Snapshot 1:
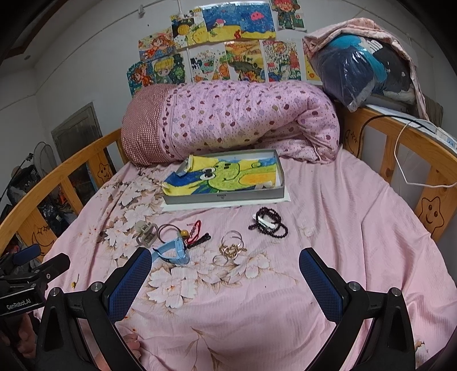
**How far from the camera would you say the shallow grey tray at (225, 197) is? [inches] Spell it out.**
Eighteen inches

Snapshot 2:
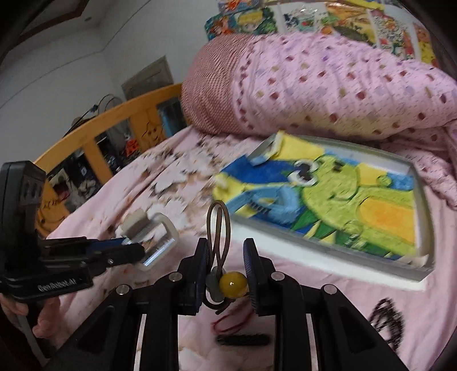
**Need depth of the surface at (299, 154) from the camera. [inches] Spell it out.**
Fourteen inches

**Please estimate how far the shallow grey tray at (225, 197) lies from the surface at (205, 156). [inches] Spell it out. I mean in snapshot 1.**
Eleven inches

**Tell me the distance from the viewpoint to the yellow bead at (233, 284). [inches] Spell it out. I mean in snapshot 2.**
Four inches

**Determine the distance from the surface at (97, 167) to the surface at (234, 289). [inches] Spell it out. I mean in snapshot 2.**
Twenty-one inches

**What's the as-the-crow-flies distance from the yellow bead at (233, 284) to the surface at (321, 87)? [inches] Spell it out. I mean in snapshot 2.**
Fourteen inches

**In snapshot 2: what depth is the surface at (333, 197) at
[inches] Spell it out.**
Ten inches

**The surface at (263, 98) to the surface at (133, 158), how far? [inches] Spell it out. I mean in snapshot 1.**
Twenty-four inches

